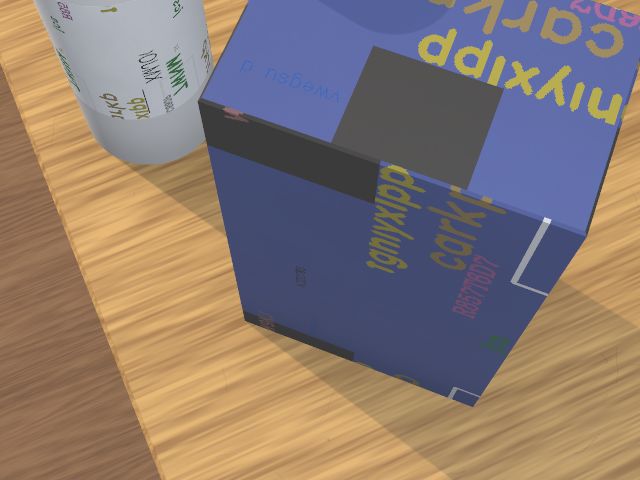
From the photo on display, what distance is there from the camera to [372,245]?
0.278m

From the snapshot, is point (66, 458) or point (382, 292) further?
point (66, 458)

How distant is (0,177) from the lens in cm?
147.4

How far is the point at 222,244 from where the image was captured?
16.32 inches

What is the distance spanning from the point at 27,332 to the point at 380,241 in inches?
47.06

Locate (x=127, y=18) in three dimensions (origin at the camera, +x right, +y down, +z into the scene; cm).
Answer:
(-6.5, -7.5, 33.1)

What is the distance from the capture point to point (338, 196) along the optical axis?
0.844ft

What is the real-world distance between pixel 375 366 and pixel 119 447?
1004mm

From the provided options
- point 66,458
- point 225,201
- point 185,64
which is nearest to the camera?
point 225,201

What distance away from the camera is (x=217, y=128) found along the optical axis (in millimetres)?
248

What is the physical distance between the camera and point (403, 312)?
31.9 centimetres

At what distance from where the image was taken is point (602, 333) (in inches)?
15.76

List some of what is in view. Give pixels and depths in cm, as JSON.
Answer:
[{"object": "box", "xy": [413, 170], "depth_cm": 23.1}]

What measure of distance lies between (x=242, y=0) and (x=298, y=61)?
23.3 centimetres

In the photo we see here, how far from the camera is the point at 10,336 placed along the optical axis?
4.523ft

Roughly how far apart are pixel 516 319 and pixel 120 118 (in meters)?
0.187

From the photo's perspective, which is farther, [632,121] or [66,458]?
[66,458]

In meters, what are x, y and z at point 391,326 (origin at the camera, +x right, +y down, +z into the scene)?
(0.025, 0.030, 0.336)
